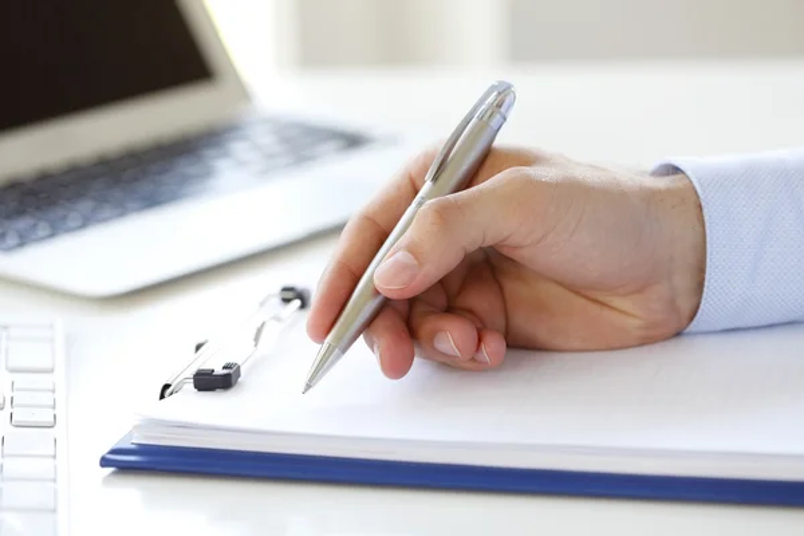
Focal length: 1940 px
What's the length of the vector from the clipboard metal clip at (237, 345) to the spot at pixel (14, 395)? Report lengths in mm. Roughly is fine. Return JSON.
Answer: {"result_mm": 80}
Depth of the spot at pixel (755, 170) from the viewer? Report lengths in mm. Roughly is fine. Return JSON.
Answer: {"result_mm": 723}
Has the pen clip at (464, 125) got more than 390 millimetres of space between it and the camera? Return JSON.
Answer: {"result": true}
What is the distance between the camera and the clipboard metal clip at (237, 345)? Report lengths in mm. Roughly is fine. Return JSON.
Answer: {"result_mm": 689}
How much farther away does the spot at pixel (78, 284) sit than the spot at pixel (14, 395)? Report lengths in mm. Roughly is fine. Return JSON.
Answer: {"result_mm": 116}
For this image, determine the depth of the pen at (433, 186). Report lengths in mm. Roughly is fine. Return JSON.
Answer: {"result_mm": 701}
